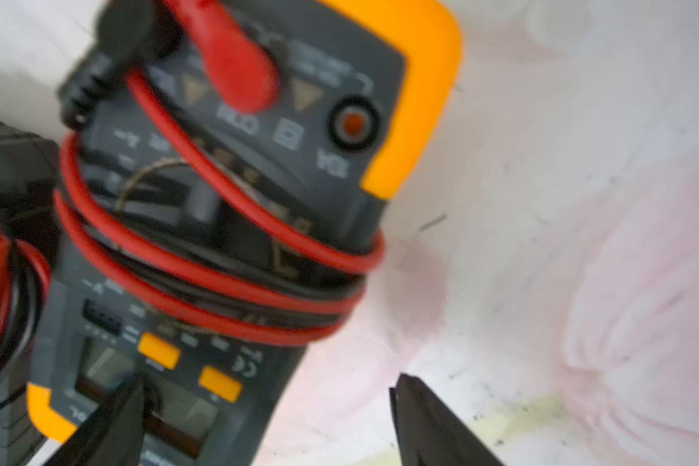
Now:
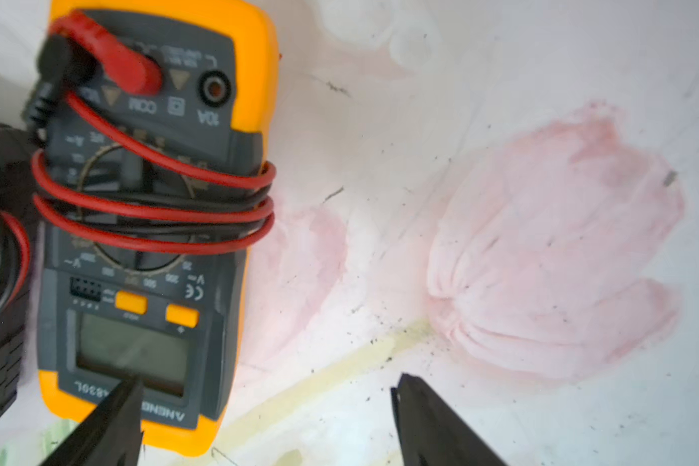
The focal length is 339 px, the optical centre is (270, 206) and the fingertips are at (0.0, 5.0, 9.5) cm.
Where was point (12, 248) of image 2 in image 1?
[31, 283]
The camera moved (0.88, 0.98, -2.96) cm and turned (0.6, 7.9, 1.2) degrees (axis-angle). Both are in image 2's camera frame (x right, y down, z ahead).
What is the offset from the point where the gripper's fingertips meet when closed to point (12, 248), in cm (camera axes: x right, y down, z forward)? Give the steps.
Match in image 1: (31, 283)
Lens distortion: small
Without the rotation = (31, 283) rotated by (-0.6, -7.9, -1.2) degrees = (-46, 302)
Parallax in x = -46 - 12 = -58 px
Pixels from centre = -46 - 270 = -316 px
Depth = (focal length * move right - pixels from centre * move ahead) / parallax = (339 * 0.88 - (-316) * (-2.96)) / (-58) = (298.32 - 935.36) / (-58) = -637.04 / (-58) = 11.0 cm
Right of the camera = (x - centre x) * depth / focal length = (12 - 270) * 11.0 / 339 = -8.4 cm
Down from the camera = (y - centre y) * depth / focal length = (248 - 206) * 11.0 / 339 = 1.4 cm
From the fingertips = (right, down, depth) - fingertips = (-8.4, 1.4, 11.0) - (0.0, 5.0, 9.5) = (-8.4, -3.6, 1.5) cm
Between the fingers? no
